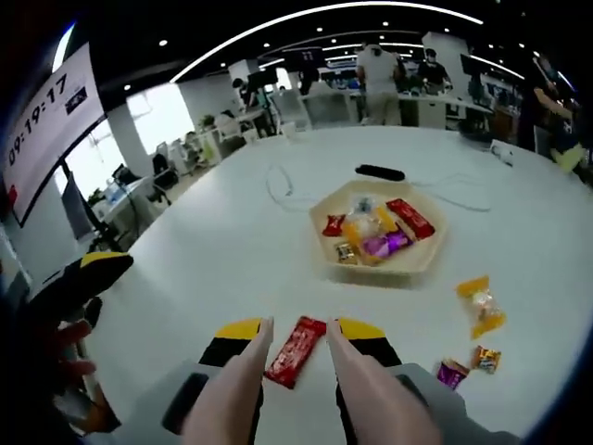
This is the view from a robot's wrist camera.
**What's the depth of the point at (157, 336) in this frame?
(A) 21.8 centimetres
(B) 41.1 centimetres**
A

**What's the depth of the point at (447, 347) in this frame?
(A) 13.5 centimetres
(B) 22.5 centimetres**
A

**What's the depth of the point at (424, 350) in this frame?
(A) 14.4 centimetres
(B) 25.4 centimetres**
A

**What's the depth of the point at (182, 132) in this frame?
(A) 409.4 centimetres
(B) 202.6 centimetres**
A

